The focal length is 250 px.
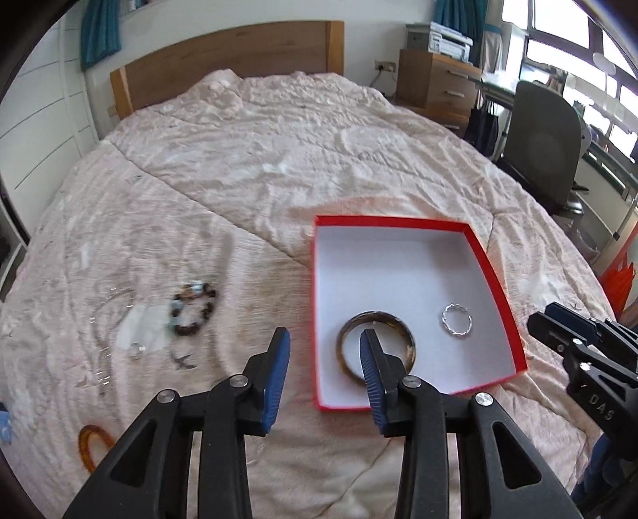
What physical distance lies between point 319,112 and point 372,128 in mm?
223

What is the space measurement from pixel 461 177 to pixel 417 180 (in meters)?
0.12

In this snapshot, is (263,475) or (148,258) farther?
(148,258)

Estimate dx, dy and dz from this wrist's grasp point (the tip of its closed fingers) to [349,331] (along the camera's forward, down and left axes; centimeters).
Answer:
(9.7, 2.3, -2.4)

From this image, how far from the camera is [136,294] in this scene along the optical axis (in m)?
0.24

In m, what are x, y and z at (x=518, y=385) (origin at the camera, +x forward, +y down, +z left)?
(0.178, 0.122, -0.207)

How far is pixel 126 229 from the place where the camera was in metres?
0.32

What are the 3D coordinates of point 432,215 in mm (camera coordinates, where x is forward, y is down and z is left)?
(336, -84, -161)

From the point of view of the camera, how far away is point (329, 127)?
0.59 meters

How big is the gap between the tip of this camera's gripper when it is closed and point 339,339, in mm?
94

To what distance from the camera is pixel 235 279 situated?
0.25 m

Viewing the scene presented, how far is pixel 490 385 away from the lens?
163 mm

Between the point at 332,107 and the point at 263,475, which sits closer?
the point at 263,475

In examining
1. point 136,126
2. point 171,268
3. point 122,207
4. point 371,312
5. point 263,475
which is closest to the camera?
point 263,475

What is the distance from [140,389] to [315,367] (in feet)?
0.60

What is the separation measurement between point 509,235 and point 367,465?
38.0 cm

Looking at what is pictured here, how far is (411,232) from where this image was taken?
11.63 inches

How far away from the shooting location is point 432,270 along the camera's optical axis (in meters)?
0.28

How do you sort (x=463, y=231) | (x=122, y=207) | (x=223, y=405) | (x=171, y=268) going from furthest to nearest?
(x=122, y=207)
(x=463, y=231)
(x=171, y=268)
(x=223, y=405)

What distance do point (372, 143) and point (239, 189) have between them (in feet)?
1.12

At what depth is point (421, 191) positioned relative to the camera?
0.38 metres

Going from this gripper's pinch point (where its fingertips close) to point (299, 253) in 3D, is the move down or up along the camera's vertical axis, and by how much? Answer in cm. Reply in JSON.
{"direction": "up", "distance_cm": 5.5}

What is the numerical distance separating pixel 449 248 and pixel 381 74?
5.810 ft

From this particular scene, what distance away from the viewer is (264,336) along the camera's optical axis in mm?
219

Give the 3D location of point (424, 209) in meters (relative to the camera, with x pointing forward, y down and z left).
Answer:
(0.342, -0.094, -0.152)

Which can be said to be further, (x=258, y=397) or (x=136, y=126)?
(x=136, y=126)

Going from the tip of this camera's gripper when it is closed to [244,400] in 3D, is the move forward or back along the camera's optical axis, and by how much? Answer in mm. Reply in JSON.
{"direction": "back", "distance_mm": 62}
